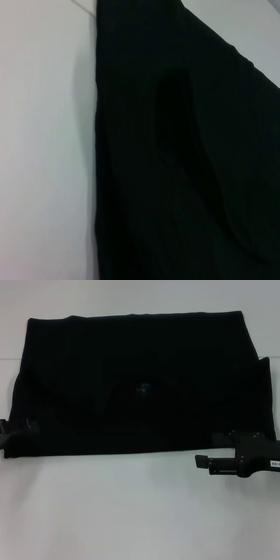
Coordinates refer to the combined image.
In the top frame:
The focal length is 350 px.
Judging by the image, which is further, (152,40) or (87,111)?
(152,40)

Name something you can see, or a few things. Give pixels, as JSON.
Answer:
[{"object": "shirt", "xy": [197, 163]}]

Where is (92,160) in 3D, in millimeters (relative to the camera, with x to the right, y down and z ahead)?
(-30, 13, 225)

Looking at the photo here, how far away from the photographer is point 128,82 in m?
0.287

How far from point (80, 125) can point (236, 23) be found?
453mm

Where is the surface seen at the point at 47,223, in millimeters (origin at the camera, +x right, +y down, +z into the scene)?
(-47, 43, 182)

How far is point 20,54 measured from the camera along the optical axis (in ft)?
0.733

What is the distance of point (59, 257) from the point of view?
0.178 metres

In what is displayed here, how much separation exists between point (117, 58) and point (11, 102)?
0.384 feet

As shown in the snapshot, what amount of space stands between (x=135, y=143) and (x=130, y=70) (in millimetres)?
73

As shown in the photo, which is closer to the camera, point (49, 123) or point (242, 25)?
point (49, 123)

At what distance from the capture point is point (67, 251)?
0.183 m

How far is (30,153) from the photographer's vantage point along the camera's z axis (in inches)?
7.64

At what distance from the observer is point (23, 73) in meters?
0.218

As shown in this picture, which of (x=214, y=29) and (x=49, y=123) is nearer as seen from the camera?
(x=49, y=123)

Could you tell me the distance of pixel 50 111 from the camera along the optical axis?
0.718 feet

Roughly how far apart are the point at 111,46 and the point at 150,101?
5.7 cm

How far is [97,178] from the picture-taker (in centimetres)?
22.0
